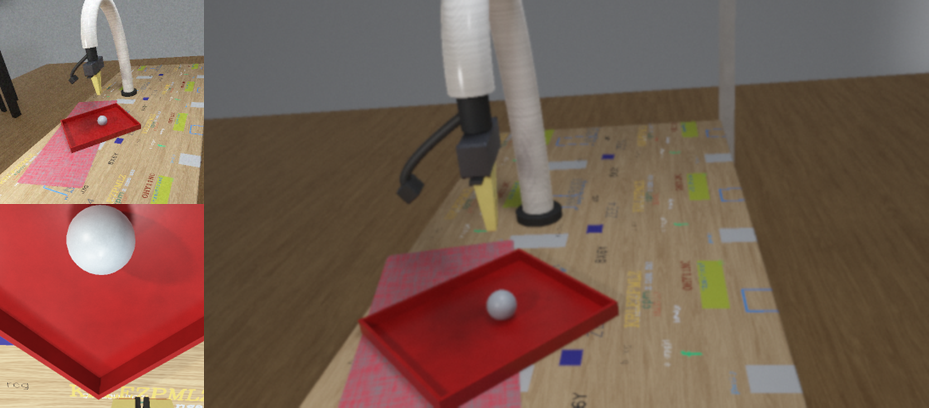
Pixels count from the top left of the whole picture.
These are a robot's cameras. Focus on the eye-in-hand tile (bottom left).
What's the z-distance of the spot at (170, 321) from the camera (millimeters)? roughly 264 millimeters
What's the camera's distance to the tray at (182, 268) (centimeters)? roughly 23.1 centimeters
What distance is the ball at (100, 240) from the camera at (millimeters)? roughly 174 millimeters
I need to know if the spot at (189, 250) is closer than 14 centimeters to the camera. no
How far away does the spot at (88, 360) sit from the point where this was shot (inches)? roughly 11.7 inches
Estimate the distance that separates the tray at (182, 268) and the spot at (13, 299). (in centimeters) roughly 13.4 centimeters
